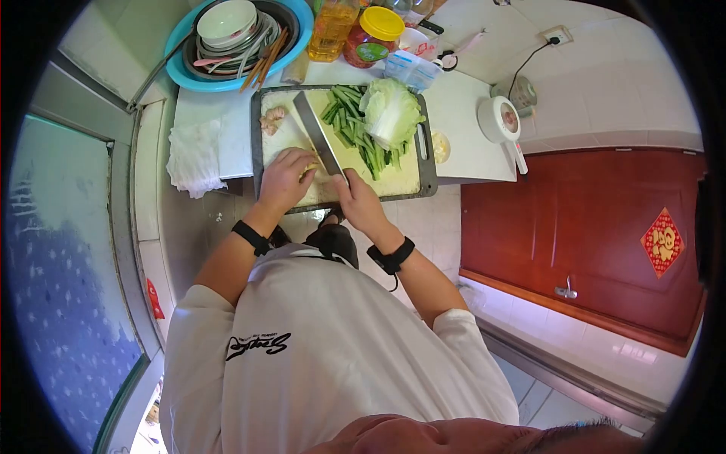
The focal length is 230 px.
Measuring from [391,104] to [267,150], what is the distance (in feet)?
0.868

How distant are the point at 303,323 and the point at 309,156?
0.306m

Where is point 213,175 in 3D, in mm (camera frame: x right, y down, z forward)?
(-294, -112, 392)

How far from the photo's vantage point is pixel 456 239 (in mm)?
1551

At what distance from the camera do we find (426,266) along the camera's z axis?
1.275 feet

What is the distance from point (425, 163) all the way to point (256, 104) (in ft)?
1.335

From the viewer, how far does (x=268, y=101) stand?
1.311 ft

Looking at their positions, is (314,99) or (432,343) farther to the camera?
(314,99)

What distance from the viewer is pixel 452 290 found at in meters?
0.381

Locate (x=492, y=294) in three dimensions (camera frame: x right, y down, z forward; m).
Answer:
(0.893, 0.421, 1.324)

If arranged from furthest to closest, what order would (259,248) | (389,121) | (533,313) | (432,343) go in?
(533,313) → (389,121) → (259,248) → (432,343)

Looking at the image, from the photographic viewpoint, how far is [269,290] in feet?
1.065

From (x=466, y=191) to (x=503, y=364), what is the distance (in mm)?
1184

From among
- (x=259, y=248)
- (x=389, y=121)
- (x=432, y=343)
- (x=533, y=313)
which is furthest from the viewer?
(x=533, y=313)

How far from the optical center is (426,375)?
21.6 centimetres

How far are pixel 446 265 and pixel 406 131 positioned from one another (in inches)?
52.00

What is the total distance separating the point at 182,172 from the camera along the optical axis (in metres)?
0.359

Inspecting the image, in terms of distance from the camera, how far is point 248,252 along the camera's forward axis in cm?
35.2

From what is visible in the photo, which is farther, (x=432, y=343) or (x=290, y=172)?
(x=290, y=172)

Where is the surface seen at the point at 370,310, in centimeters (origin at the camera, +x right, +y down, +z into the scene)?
(1.5, 11.0, 30.8)

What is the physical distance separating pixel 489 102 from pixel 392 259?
852mm

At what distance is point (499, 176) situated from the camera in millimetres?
820
